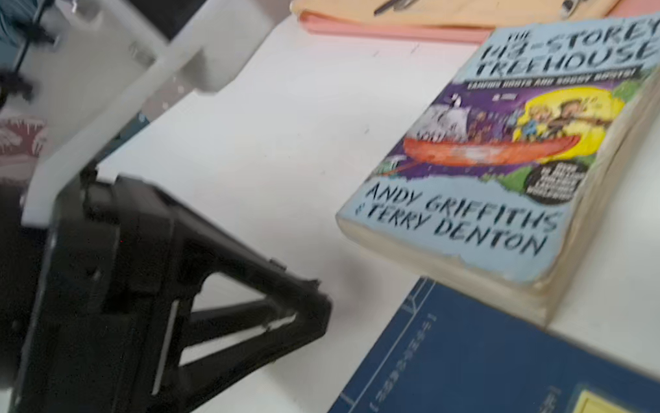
I need to know: is the surface at (635, 35) over 510mm from the camera? Return a boolean.
Answer: False
Report the point-to-point distance between the surface at (474, 68) and the surface at (359, 163).
Answer: 90mm
At what distance from the camera does the surface at (488, 206) appear?
Answer: 187mm
Which has the lower depth value, the surface at (442, 191) or the surface at (474, 68)?
Answer: The surface at (442, 191)
